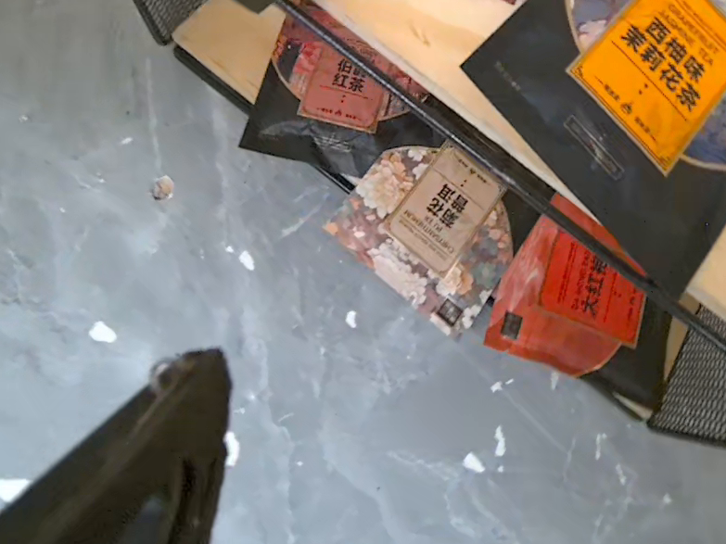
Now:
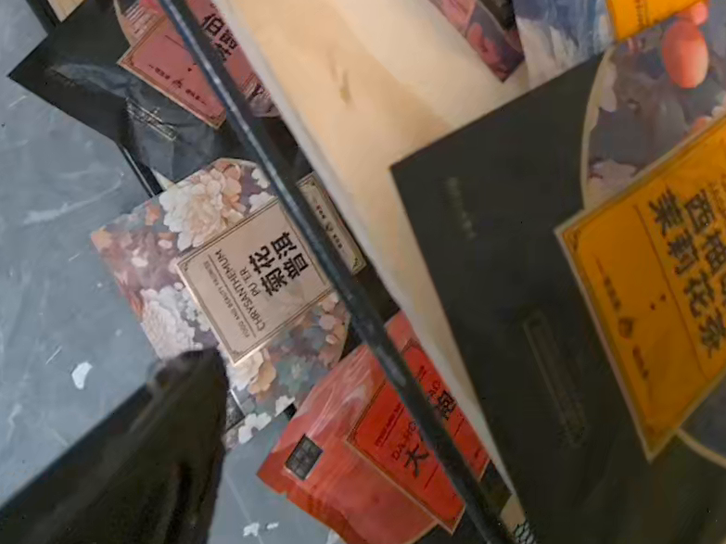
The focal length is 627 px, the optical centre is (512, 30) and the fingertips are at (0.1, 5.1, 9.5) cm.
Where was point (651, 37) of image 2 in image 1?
out of view
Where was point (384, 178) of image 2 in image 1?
[459, 73]
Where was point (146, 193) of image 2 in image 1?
[345, 192]
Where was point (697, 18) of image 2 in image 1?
out of view
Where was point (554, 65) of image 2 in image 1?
out of view
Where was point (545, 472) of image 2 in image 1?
[610, 194]
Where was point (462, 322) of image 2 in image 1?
[528, 134]
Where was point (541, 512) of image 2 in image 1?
[608, 217]
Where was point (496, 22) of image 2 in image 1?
out of view
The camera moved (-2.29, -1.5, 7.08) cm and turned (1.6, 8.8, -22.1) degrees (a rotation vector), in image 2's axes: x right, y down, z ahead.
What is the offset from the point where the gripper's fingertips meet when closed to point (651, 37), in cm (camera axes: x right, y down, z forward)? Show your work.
In image 1: out of view, so can't triangulate
Depth by eye: about 12.3 cm
Right of the camera = (x - centre x) * depth / focal length = (651 - 512) * 12.3 / 627 = 2.7 cm
Down from the camera = (y - centre y) * depth / focal length = (37 - 30) * 12.3 / 627 = 0.1 cm
Offset = (right, down, depth) - fingertips = (2.7, 0.1, 12.3) - (0.1, 5.1, 9.5) = (2.6, -5.0, 2.8) cm
Is that point where the fingertips would close? no
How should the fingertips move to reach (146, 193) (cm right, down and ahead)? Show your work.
In image 1: (345, 192)
Lens distortion: small
With the camera's turn undone = (345, 192) rotated by (-1.6, -8.8, 22.1) degrees = (180, 122)
Parallax in y = 122 - 193 = -71 px
Pixels from centre = 122 - 30 = 92 px
Depth = (focal length * move down - pixels from centre * move ahead) / parallax = (627 * (-1.5) - 92 * 7.08) / (-71) = (-940.5 - 651.36) / (-71) = -1591.86 / (-71) = 22.4 cm
Right of the camera: about -13.2 cm
Down from the camera: about 5.5 cm
Offset = (right, down, depth) - fingertips = (-13.2, 5.5, 22.4) - (0.1, 5.1, 9.5) = (-13.3, 0.4, 12.9) cm
Is that point where the fingertips would close? no
